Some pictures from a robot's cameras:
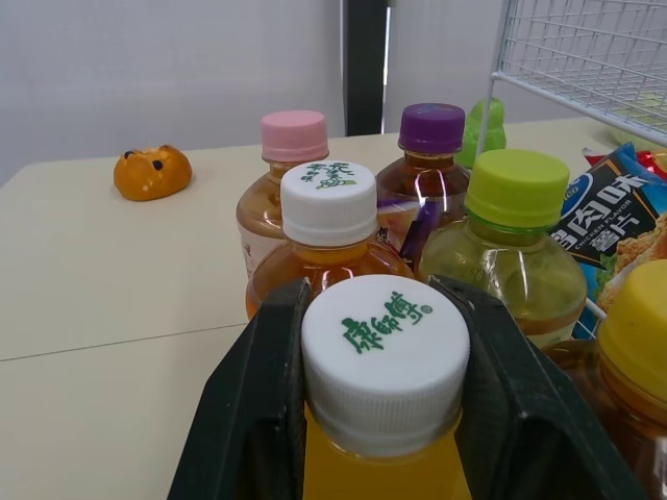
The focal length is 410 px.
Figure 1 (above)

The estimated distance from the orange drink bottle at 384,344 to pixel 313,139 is 12.3cm.
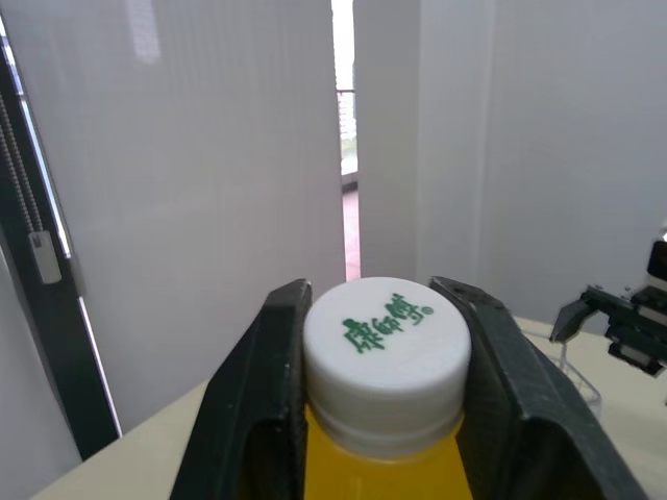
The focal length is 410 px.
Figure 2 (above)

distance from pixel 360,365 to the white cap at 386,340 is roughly 0.7cm
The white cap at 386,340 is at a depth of 7.2cm.
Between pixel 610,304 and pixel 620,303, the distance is 0.6cm.
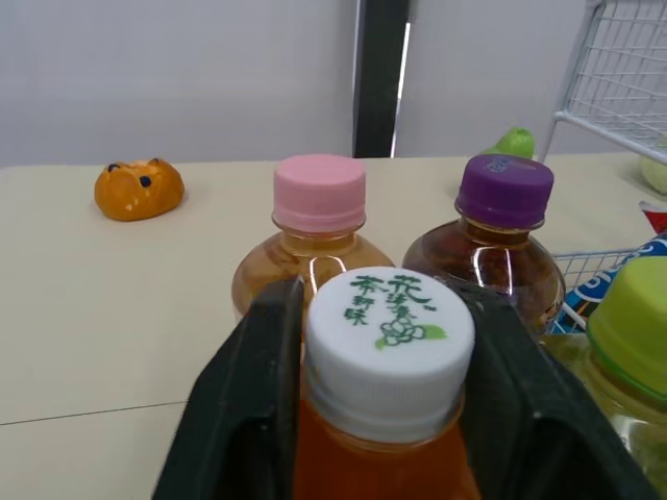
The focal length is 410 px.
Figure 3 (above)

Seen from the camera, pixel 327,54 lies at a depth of 66.2cm.
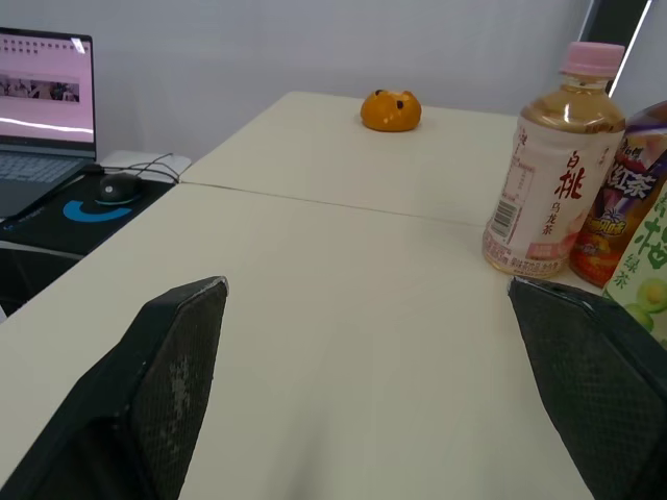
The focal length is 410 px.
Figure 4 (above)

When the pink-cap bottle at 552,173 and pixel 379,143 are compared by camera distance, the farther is pixel 379,143.
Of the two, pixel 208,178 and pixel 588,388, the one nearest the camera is pixel 588,388.
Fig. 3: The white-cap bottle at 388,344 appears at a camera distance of 6.9cm.
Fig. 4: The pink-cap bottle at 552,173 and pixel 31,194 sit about 70.5cm from each other.
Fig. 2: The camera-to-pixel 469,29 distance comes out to 92.9cm.
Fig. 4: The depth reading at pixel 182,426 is 7.2cm.
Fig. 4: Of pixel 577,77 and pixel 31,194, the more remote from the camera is pixel 31,194.
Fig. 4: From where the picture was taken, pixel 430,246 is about 33.1cm away.
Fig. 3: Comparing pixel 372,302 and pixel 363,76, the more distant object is pixel 363,76.
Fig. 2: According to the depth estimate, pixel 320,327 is 7.6cm from the camera.
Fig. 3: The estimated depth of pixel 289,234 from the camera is 12.5cm.
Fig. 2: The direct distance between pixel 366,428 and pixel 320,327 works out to 1.9cm.
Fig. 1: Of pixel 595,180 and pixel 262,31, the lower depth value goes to pixel 595,180.
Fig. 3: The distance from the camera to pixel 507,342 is 7.1cm.
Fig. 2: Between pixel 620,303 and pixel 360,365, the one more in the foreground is pixel 360,365.
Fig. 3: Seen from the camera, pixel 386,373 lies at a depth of 6.5cm.
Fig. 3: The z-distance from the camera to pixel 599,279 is 23.2cm.
